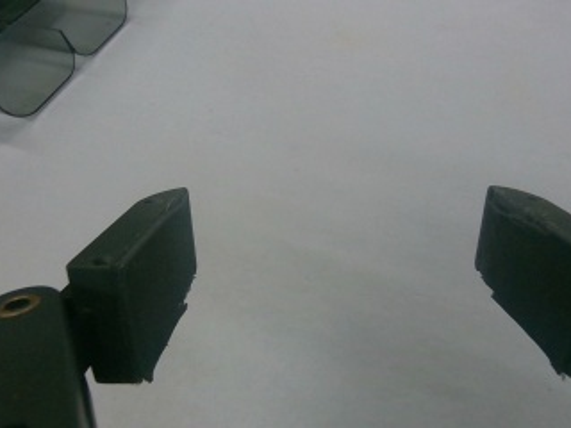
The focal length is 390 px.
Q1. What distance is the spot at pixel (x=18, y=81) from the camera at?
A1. 24 centimetres

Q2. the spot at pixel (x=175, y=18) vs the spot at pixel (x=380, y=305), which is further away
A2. The spot at pixel (x=175, y=18)

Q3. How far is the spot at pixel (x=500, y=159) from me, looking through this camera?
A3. 18 centimetres

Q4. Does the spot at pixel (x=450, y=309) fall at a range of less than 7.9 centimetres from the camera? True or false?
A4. False

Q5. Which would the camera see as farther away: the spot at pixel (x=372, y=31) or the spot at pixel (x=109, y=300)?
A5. The spot at pixel (x=372, y=31)

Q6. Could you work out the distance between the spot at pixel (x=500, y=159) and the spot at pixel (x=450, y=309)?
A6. 8 centimetres

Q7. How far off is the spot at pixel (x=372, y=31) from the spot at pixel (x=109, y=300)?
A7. 24 centimetres

